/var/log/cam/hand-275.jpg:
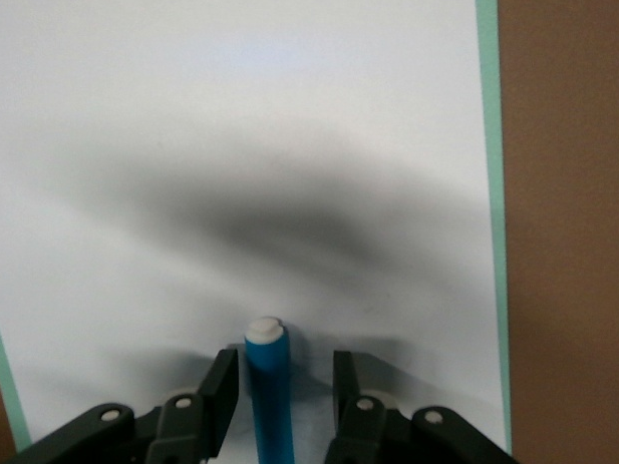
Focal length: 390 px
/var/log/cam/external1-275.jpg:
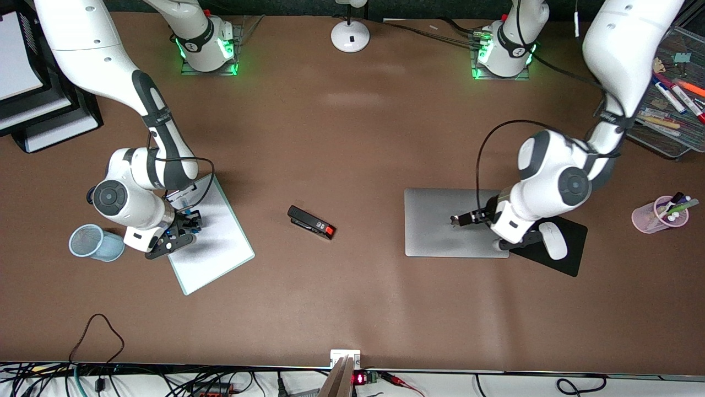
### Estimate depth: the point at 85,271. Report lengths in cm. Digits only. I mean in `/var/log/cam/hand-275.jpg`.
16.2

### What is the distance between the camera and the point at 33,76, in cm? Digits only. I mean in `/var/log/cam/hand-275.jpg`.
15.0

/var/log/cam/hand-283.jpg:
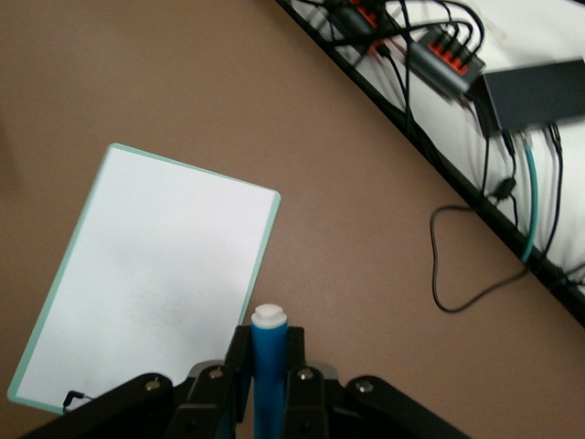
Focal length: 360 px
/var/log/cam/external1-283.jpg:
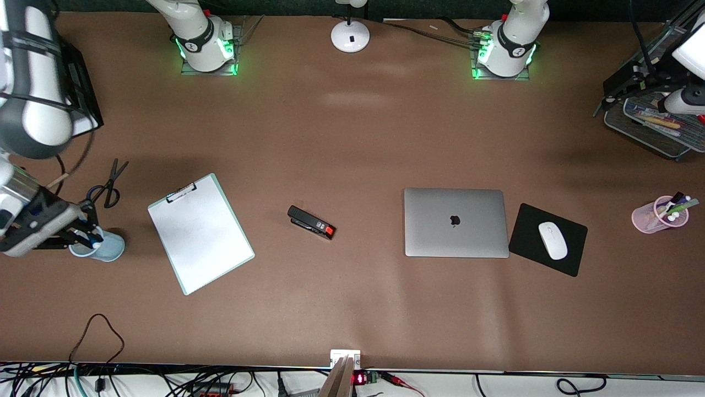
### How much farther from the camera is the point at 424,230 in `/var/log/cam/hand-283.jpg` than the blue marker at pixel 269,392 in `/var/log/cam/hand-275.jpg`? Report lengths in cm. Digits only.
29.5

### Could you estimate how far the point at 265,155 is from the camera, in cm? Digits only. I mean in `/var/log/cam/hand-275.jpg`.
15.2

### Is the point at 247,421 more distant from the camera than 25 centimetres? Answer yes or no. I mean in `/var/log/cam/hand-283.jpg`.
yes

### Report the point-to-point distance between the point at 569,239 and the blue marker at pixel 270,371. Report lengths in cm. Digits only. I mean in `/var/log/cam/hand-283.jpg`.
48.5

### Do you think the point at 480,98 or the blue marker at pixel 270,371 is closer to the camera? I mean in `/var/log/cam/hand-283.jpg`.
blue marker at pixel 270,371

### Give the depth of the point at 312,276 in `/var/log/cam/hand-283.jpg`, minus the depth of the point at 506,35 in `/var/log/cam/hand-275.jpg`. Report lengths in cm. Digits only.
28.5

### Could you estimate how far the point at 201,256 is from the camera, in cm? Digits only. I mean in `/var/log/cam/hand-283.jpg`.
42.1

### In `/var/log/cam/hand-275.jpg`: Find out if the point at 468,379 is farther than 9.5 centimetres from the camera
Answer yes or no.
yes

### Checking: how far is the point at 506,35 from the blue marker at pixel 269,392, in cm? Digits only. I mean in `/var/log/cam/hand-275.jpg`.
16.4

